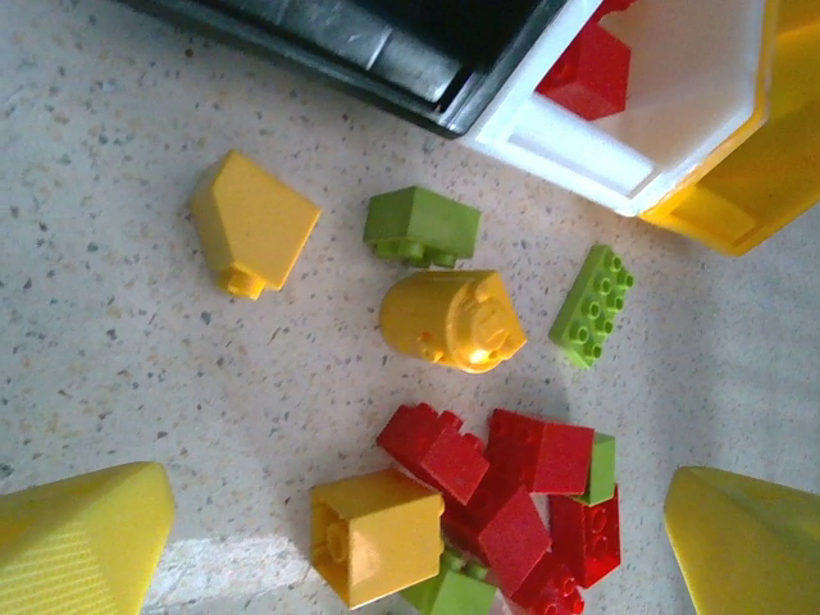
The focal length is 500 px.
Q: If the image's left-right axis were kept as is, which side of the green brick at x=584, y=323 would the yellow block at x=254, y=223 be on: left or right?
A: Left
Q: Which is safer from a crop that removes the bottom part of the photo, the green brick at x=584, y=323 or the yellow block at x=254, y=223?
A: The yellow block
Q: Would a stick that only spans the distance from the camera to the green brick at x=584, y=323 be long enough to touch the yellow block at x=254, y=223 from the camera?
A: Yes
Q: A robot must accept the correct claim about distance to the camera. Which does it accept: the yellow block at x=254, y=223 is nearer or the green brick at x=584, y=323 is nearer?
A: The yellow block is nearer
Q: Would the green brick at x=584, y=323 have a bigger row number than the yellow block at x=254, y=223 in an image array where row 0 is the top?
A: Yes
Q: Mirror this picture across its horizontal midline: is the green brick at x=584, y=323 now left or right of centre?
A: Right
